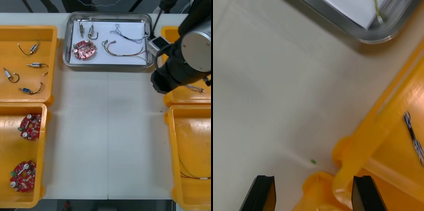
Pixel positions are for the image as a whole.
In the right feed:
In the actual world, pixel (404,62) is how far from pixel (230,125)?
That's roughly 0.234 metres.

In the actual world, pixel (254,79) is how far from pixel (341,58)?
That's roughly 0.109 metres.

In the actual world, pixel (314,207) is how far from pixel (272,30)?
That's roughly 0.200 metres.

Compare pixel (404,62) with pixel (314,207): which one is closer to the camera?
Pixel (314,207), it seems.

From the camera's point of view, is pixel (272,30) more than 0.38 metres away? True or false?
false

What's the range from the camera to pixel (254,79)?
Pixel (254,79) sits about 0.210 metres away.

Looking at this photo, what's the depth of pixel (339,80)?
I'd say 0.215 metres.

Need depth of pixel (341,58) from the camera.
The camera is 0.208 metres from pixel (341,58).

